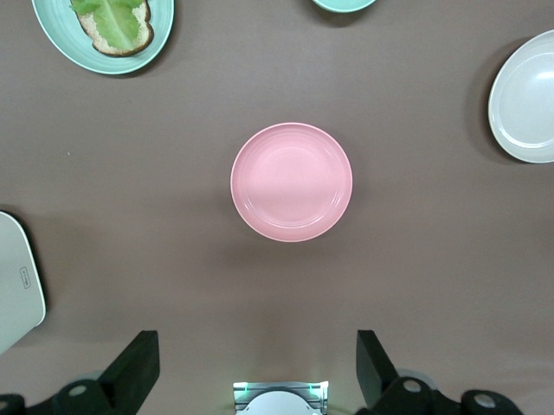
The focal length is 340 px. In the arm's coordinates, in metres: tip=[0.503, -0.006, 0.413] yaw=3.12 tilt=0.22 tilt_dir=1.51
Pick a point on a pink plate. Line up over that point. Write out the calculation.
Pink plate: at (291, 175)
Going straight down, the gripper lands at: (274, 172)
Error right in the picture ≈ 0.027 m
Error up in the picture ≈ -0.003 m
Picture right, in the arm's axes = (cos(yaw), sin(yaw)) = (cos(3.12), sin(3.12)) = (-1.000, 0.022)
Picture up, in the arm's axes = (-sin(yaw), cos(yaw)) = (-0.022, -1.000)
Move = error right × picture right + error up × picture up = 0.027 × (-1.000, 0.022) + (-0.003) × (-0.022, -1.000) = (-0.027, 0.004) m
New position = tip + move = (0.503, -0.006) + (-0.027, 0.004) = (0.476, -0.002) m
Distance to move = √((-0.027)² + 0.004²) = 0.027 m
Lined up before the move (within 0.02 m)? 0.027 ≥ 0.02, so no
